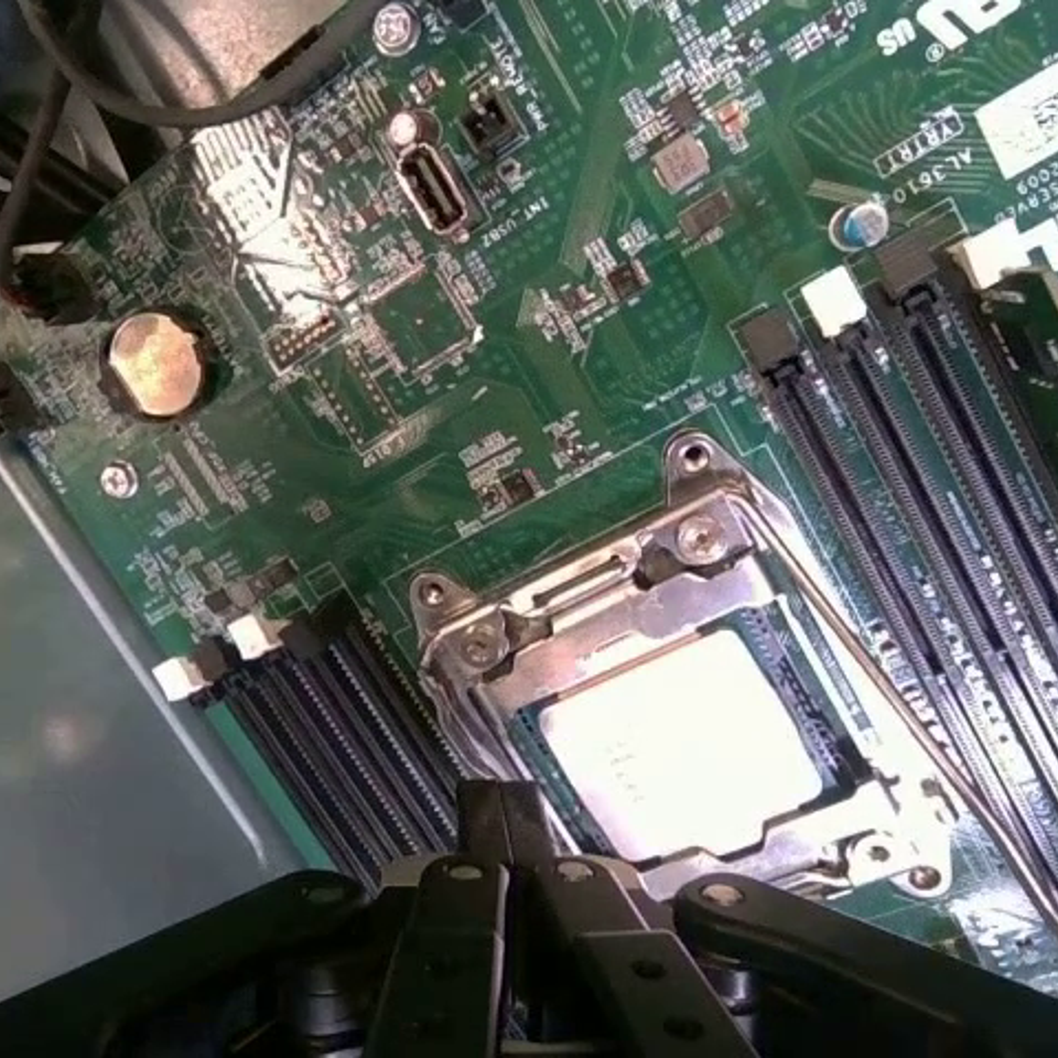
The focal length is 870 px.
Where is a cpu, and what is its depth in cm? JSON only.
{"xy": [688, 741], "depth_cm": 16.1}
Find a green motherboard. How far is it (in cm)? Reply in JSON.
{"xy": [391, 333], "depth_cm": 16.0}
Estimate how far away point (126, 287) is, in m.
0.170
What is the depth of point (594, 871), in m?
0.110
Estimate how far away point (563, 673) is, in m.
0.164
